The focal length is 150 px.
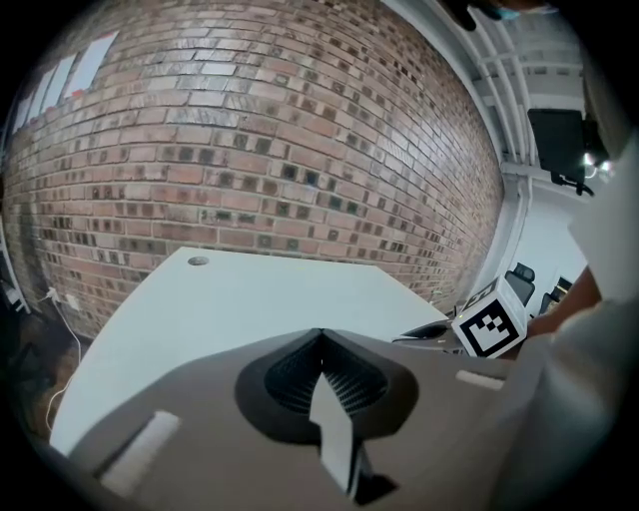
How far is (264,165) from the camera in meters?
0.407

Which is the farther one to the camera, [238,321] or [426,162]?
[426,162]

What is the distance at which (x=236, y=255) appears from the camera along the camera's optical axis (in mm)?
443

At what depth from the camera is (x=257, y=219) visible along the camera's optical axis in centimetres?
46.3

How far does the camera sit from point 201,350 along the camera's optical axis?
0.496ft

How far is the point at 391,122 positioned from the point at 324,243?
60.2 centimetres

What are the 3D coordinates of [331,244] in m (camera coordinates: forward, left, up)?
(0.598, -0.054, 0.044)

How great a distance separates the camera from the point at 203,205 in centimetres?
38.5

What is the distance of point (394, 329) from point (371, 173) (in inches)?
21.84

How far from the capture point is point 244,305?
0.260 m

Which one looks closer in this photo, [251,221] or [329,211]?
[251,221]

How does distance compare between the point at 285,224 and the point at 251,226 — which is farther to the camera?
the point at 285,224

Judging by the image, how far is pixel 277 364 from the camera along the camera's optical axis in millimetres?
62

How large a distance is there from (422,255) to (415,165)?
559 mm

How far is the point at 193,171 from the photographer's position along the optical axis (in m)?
0.335

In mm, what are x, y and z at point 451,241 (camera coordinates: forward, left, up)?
(980, -1077, 113)

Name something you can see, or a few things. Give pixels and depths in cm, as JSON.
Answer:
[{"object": "brick wall", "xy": [250, 149], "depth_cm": 37.4}]

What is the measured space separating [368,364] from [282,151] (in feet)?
1.742
